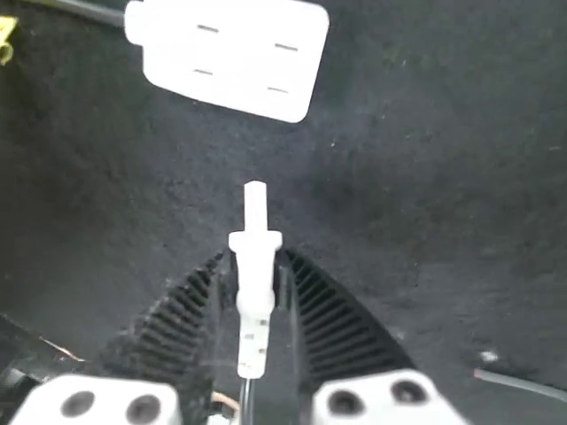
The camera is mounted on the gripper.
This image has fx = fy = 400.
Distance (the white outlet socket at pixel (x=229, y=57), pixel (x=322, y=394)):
8.7 cm.
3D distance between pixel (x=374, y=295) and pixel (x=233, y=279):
8.9 cm.
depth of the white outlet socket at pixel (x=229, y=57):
11.2 cm.
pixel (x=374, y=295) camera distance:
18.7 cm.
